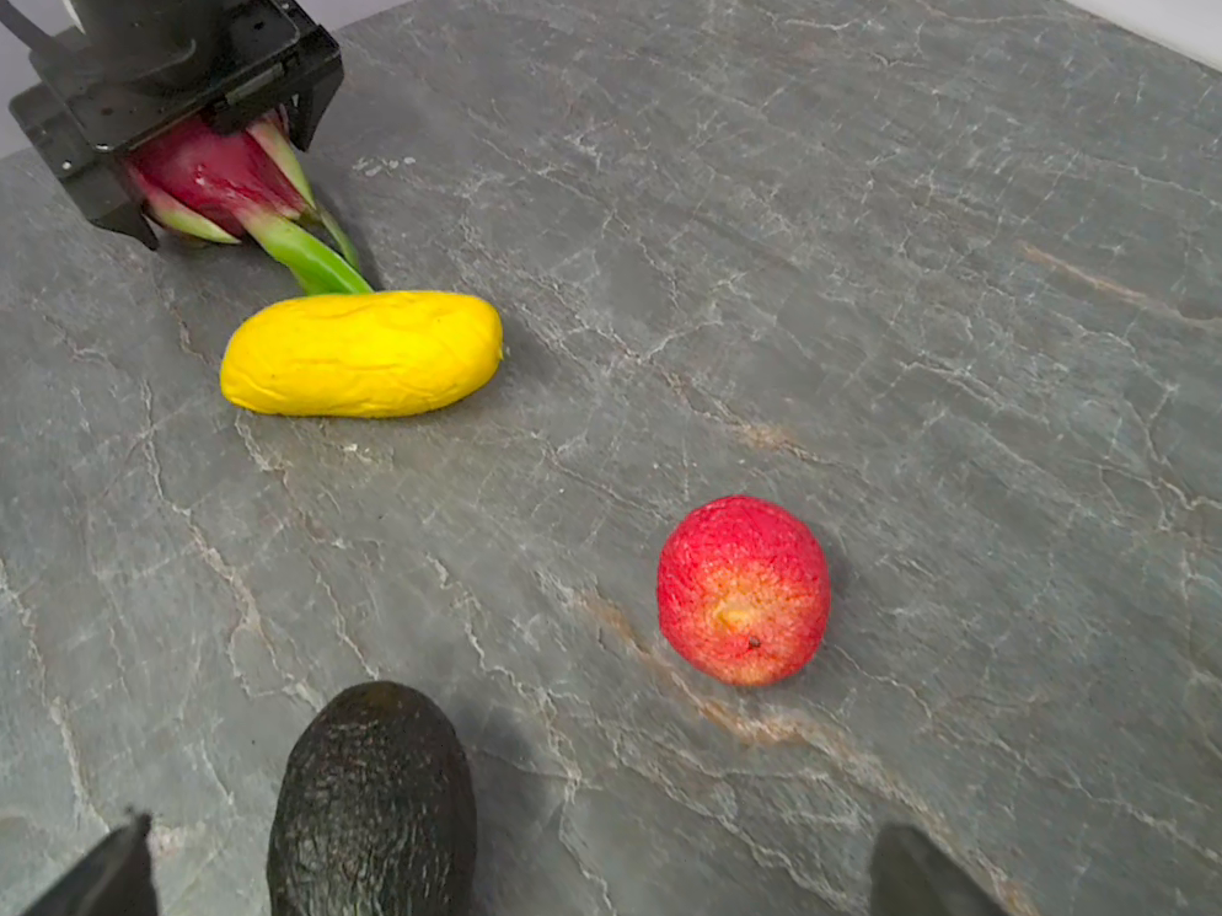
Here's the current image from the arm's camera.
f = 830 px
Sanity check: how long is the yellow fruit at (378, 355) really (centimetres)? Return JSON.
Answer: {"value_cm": 11.8}
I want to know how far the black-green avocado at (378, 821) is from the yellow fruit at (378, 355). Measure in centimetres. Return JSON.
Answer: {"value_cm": 16.8}
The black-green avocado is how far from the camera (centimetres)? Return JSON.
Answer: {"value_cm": 21.3}
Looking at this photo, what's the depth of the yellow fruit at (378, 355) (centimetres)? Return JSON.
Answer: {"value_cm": 33.0}
